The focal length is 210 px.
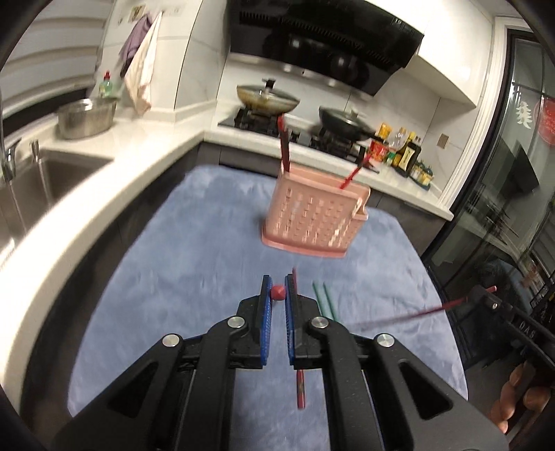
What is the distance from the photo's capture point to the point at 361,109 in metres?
1.141

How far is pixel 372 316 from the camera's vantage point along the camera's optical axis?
0.332 m

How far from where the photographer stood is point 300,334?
2.89 inches

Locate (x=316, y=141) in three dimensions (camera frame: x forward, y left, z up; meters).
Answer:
(0.864, -0.165, 0.364)

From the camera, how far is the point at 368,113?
115.3 cm

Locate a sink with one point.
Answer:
(42,180)

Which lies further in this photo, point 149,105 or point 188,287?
point 149,105

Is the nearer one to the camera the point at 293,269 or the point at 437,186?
the point at 293,269

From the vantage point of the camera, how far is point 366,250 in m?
0.485

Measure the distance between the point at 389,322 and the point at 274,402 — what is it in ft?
0.830

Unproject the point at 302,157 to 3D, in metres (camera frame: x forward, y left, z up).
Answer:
(0.768, -0.091, 0.253)

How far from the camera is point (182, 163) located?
0.621 metres

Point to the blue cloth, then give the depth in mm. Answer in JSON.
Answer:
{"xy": [208, 243], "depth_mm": 368}

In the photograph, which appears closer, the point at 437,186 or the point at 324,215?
the point at 324,215

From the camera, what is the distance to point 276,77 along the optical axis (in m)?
1.048

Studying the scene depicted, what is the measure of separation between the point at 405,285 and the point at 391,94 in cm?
125.8

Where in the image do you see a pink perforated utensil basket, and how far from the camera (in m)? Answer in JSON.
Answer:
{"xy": [314, 217], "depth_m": 0.369}

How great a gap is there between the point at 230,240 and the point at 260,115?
0.800m

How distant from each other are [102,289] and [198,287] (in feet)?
0.732

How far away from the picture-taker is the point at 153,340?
0.685 feet
